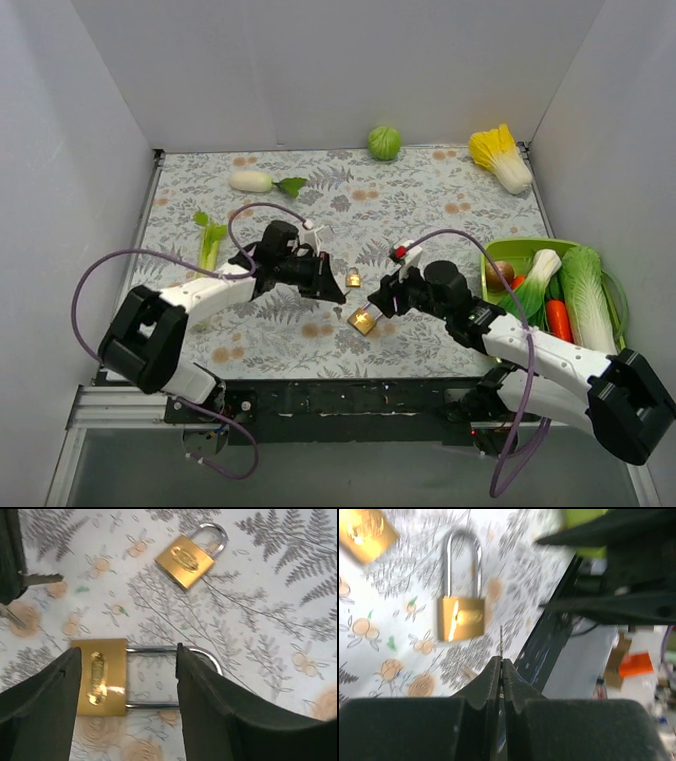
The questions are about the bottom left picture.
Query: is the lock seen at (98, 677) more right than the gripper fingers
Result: No
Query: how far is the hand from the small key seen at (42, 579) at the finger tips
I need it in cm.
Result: Roughly 6.6 centimeters
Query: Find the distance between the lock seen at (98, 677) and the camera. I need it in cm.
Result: Roughly 23.6 centimeters
